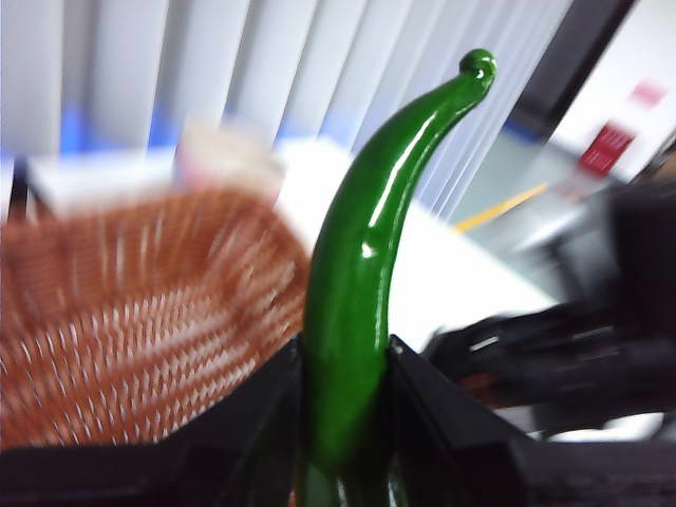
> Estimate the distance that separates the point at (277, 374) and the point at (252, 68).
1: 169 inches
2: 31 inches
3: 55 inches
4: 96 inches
2: 31 inches
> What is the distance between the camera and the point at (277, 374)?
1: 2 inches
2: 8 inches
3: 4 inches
3: 4 inches
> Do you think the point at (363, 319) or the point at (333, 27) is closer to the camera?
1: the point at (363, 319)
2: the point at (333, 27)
1: the point at (363, 319)
